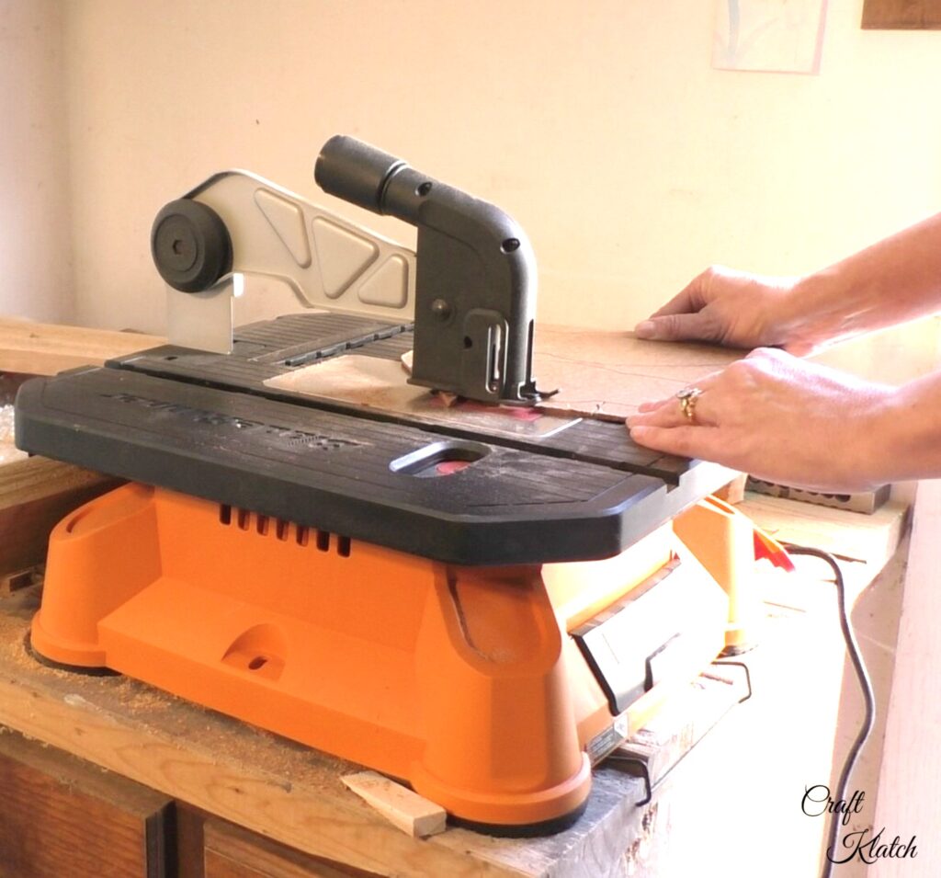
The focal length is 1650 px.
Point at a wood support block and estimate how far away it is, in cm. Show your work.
Location: (398, 803)
Edge pixels: (346, 774), (443, 830)
Apparent size = √((443 − 346)² + (830 − 774)²) = 112 px
Real size ≈ 6.4 cm
Distance from the camera = focal length × real size ÷ apparent size = 1650 × 6.4 ÷ 112 = 94.3 cm
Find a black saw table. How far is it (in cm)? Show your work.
Location: (360, 448)
Edge pixels: (22, 392), (716, 487)
Apparent size = √((716 − 22)² + (487 − 392)²) = 700 px
Real size ≈ 43.6 cm
Distance from the camera = focal length × real size ÷ apparent size = 1650 × 43.6 ÷ 700 = 102.8 cm
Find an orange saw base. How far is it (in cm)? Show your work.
Location: (365, 644)
Edge pixels: (50, 573), (652, 710)
Apparent size = √((652 − 50)² + (710 − 573)²) = 617 px
Real size ≈ 37.6 cm
Distance from the camera = focal length × real size ÷ apparent size = 1650 × 37.6 ÷ 617 = 100.6 cm
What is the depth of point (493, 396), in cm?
112.1
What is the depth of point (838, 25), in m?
1.496
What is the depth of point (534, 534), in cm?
91.3
